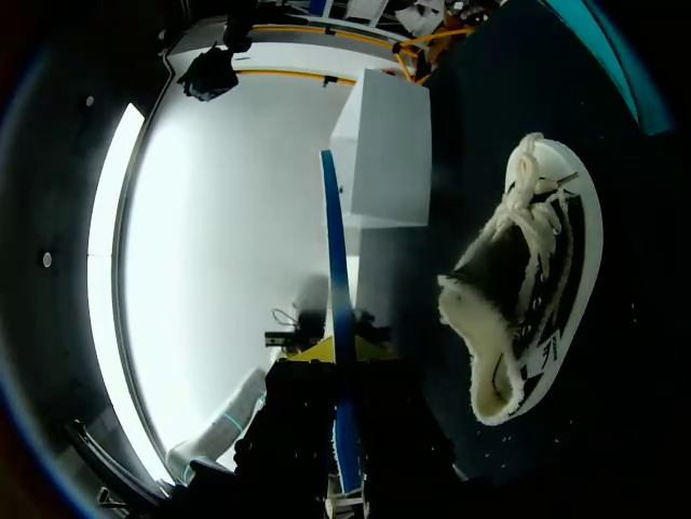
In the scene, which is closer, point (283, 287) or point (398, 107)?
point (398, 107)

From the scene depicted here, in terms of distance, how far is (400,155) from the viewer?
349mm

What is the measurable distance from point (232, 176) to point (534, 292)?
5.844ft

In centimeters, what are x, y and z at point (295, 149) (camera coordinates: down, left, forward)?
(-81.8, 39.0, 158.7)

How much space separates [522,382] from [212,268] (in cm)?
173.0

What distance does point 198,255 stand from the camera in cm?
142.0

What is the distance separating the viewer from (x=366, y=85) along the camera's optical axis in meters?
0.324

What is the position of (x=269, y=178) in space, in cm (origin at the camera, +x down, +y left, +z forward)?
(-56.9, 56.3, 154.3)

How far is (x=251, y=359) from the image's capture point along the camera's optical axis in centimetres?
151.1

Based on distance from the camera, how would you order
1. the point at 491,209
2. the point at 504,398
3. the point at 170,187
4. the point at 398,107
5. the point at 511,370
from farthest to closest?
the point at 170,187
the point at 398,107
the point at 491,209
the point at 504,398
the point at 511,370

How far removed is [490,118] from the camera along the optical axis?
0.215m

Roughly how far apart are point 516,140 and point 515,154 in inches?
3.44

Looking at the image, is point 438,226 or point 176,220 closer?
point 438,226

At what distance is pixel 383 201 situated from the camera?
1.154 feet

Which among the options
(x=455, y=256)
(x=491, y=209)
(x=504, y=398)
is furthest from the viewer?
(x=455, y=256)

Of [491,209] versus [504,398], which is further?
[491,209]

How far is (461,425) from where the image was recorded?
0.715 ft

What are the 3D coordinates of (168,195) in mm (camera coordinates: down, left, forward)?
(-480, 1385, 1342)

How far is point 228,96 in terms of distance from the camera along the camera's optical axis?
56.49 inches

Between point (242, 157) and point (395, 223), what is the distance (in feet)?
5.083

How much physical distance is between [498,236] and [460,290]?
5.8 cm

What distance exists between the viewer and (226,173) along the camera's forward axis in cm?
146.1

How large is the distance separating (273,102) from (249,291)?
5.076 ft
